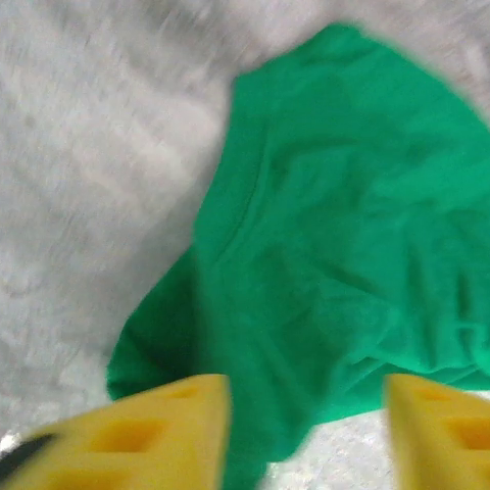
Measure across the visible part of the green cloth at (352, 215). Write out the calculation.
Real size ≈ 24.3 cm
Opposite edges: (335, 24), (371, 409)
Size in pixels = sqrt((371 - 335)^2 + (409 - 24)^2) = 387 px
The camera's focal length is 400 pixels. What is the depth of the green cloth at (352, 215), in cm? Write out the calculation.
Depth = focal length * real size / size in pixels = 400 * 24.3 / 387 = 25.1 cm
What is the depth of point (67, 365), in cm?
17.9
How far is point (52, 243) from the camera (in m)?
0.175
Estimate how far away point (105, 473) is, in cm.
5.9
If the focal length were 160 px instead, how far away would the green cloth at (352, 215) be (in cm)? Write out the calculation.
Depth = focal length * real size / size in pixels = 160 * 24.3 / 387 = 10.0 cm
